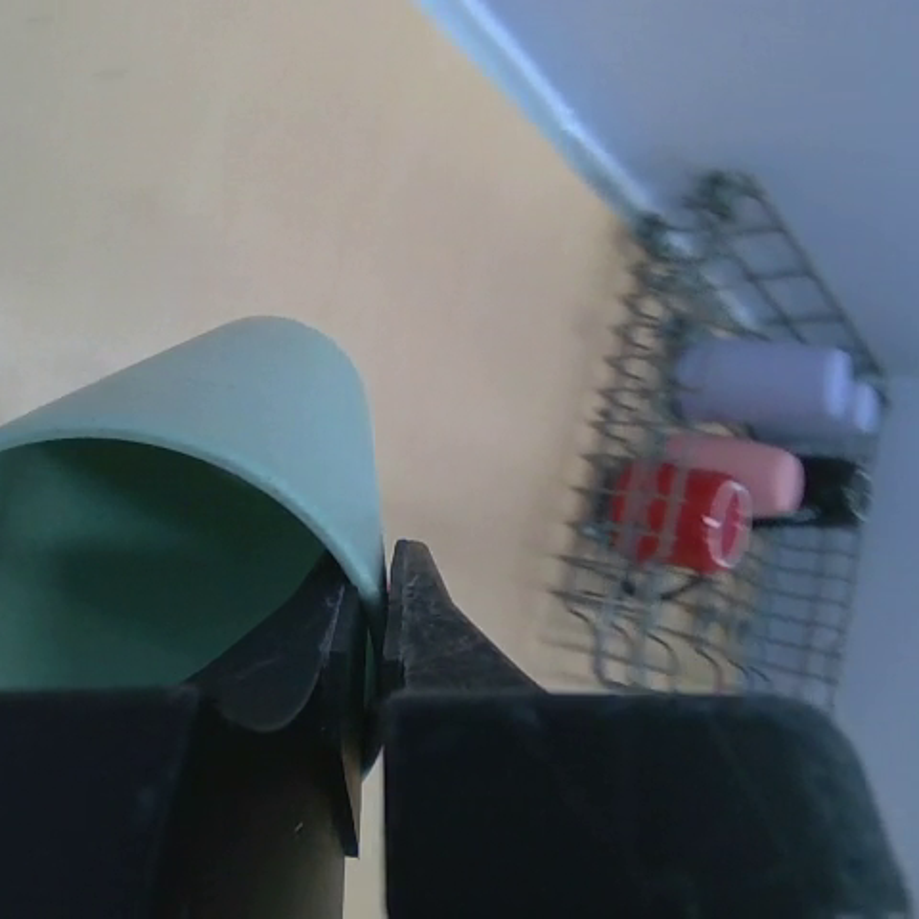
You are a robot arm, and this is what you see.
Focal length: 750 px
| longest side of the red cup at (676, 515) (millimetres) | 116 |
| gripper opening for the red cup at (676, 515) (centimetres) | 8 |
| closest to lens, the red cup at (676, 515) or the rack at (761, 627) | red cup |
